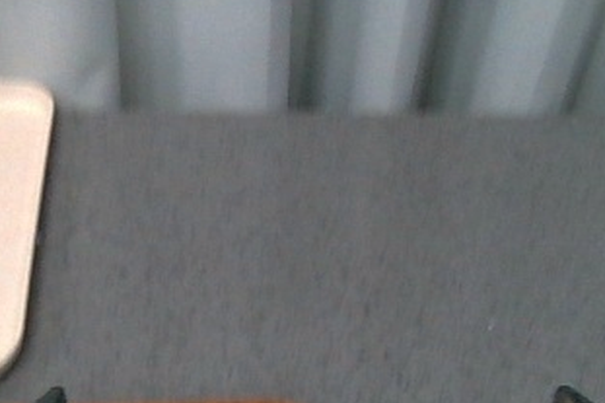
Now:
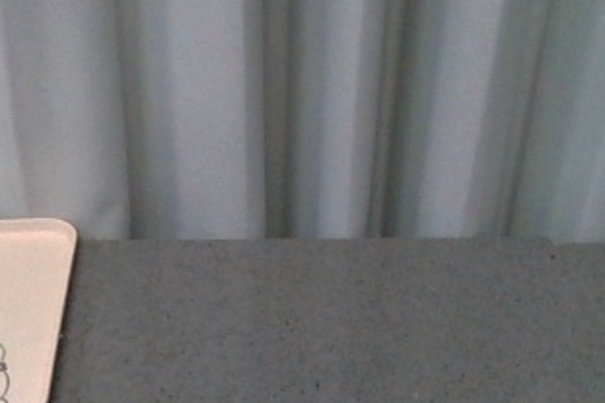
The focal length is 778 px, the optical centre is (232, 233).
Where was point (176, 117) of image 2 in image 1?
out of view
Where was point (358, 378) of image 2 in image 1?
[418, 301]
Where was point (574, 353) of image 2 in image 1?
out of view
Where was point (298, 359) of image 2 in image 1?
[340, 274]
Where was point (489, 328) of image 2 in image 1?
[573, 234]
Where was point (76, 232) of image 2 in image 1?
[53, 101]
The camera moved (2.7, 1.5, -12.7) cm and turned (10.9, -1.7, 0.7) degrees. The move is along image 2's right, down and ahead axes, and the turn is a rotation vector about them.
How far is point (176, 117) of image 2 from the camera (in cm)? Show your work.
Match in image 1: out of view, so can't triangulate
Estimated depth ≈ 64.9 cm
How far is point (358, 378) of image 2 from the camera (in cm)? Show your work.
Match in image 1: (418, 301)
Lens distortion: small
With the camera's turn undone = (418, 301) rotated by (-10.9, 1.7, -0.7) degrees = (452, 453)
Disparity in x = 452 - 358 = 94 px
Pixels from centre = 452 - 232 = 220 px
Depth = (focal length * move right - pixels from centre * move ahead) / disparity = (778 * 2.7 - 220 * (-12.7)) / 94 = (2100.6 - (-2794)) / 94 = 4894.6 / 94 = 52.1 cm
